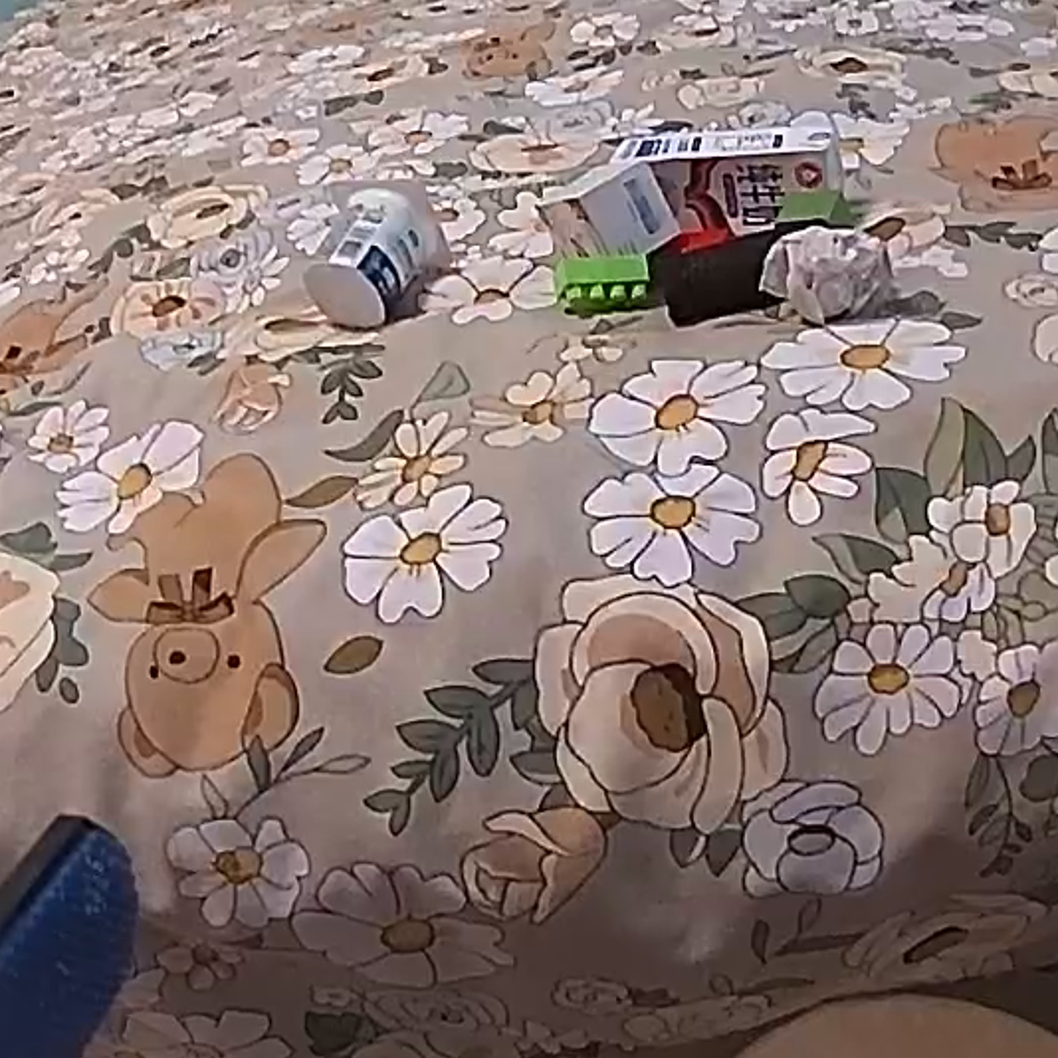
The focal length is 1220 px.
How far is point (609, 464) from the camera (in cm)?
47.0
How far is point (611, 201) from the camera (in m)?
0.590
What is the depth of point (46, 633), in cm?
43.8
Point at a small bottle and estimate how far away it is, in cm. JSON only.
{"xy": [379, 258], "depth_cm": 61.0}
